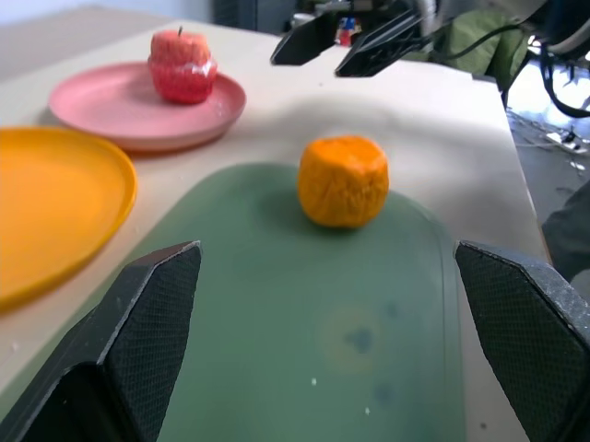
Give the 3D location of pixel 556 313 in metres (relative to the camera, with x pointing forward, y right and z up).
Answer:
(0.063, 0.046, -0.016)

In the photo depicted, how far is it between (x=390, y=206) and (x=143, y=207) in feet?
0.63

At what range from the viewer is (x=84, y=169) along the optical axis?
297 mm

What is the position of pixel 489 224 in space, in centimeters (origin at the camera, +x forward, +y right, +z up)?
(28.8, 15.5, -0.1)

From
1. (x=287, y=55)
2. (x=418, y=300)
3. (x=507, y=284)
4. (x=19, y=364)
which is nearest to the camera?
(x=507, y=284)

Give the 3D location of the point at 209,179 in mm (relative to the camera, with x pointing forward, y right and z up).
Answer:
(307, -72, 37)

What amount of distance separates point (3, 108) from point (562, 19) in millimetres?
533

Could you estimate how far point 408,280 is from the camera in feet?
0.77

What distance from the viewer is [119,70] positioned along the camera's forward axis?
433mm

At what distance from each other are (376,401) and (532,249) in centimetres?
17.9

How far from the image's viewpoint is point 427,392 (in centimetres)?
17.8

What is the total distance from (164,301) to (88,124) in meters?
0.35

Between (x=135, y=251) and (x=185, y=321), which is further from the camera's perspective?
(x=135, y=251)

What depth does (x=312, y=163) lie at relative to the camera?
0.803 feet

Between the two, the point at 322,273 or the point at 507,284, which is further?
the point at 322,273

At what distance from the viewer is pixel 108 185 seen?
0.28 meters

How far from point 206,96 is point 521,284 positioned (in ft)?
1.30

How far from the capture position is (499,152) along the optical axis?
390 millimetres

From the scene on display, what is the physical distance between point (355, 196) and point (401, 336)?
0.308 feet

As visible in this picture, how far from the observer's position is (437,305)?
221 mm

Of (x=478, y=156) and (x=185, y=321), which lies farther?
(x=478, y=156)

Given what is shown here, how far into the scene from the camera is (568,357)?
6.0 cm

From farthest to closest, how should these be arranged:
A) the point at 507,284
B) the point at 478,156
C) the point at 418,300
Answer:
1. the point at 478,156
2. the point at 418,300
3. the point at 507,284
